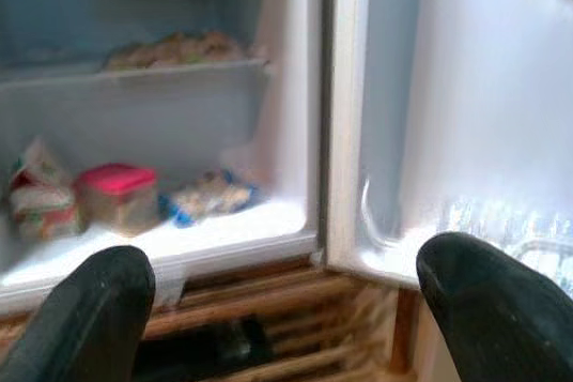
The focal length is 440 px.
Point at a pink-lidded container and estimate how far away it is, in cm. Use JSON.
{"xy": [118, 193], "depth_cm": 49.5}
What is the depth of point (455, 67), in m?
0.34
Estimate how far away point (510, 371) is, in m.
0.07
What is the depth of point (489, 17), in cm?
31.9
